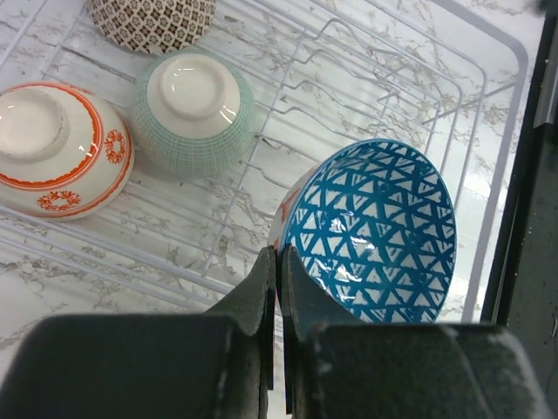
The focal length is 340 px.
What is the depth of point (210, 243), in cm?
32.0
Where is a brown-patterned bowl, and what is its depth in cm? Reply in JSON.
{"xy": [152, 26], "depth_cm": 28.2}
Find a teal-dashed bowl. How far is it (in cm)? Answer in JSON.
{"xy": [188, 157], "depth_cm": 27.4}
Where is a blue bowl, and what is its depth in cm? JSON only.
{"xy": [370, 226], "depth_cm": 21.6}
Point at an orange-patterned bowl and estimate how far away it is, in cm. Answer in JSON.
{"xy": [66, 150], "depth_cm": 23.6}
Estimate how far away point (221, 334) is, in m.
0.037
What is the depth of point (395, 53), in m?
0.402
